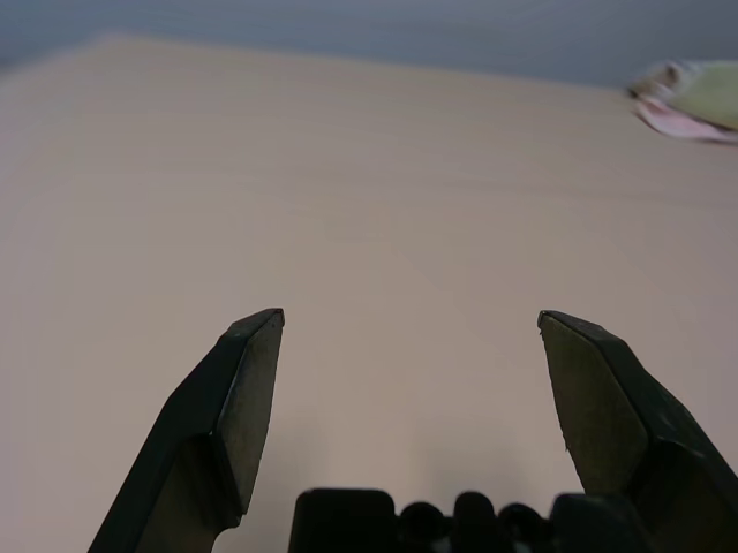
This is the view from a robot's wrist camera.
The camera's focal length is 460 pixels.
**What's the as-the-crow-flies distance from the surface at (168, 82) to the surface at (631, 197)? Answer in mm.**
616 mm.

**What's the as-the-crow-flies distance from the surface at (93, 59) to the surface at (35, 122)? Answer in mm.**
324 mm.

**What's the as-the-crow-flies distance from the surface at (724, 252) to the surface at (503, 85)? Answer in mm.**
628 mm.

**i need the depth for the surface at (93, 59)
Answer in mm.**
698 mm.

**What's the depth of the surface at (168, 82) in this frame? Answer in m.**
0.637 m.

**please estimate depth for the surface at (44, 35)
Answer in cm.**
96.3 cm.

